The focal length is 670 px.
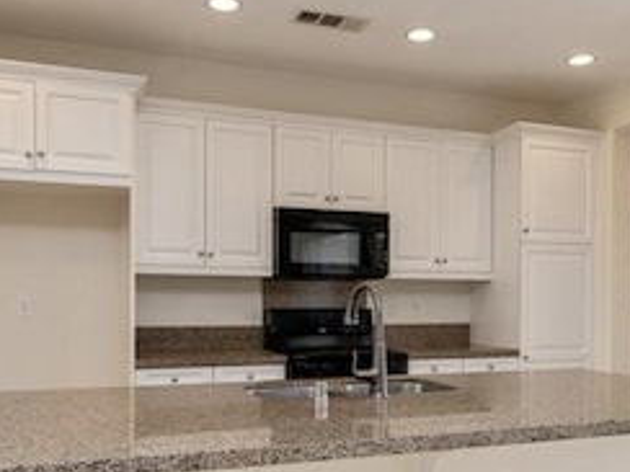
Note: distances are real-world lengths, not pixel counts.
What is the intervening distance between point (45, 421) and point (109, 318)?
2.42 meters

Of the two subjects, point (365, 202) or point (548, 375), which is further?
point (365, 202)

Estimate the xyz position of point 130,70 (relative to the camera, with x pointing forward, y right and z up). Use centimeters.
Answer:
(405, -105, 92)

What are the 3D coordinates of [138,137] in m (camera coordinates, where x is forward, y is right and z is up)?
(3.76, -0.95, 0.51)

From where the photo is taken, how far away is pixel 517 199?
14.0 ft

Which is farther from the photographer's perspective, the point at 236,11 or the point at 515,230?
the point at 515,230

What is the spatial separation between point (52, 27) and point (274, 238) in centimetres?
159

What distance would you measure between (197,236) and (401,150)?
4.62 ft

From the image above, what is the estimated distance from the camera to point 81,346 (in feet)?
12.9

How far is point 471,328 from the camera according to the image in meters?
4.70

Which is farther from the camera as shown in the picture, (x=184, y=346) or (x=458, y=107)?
(x=458, y=107)

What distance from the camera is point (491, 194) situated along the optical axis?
4.52m

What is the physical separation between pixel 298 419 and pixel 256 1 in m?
2.30

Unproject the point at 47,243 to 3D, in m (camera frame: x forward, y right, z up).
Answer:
(3.95, -1.52, -0.07)

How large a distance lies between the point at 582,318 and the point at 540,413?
2.84 m

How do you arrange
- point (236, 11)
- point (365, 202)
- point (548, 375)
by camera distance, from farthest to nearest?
point (365, 202)
point (236, 11)
point (548, 375)

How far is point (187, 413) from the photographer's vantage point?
1748 mm

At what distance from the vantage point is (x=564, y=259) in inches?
170

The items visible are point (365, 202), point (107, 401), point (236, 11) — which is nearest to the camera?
point (107, 401)

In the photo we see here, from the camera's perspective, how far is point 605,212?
4.44 metres

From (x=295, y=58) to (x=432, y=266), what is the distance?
1535 mm

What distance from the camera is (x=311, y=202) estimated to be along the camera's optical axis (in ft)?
13.4

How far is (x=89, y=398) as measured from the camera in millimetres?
2016
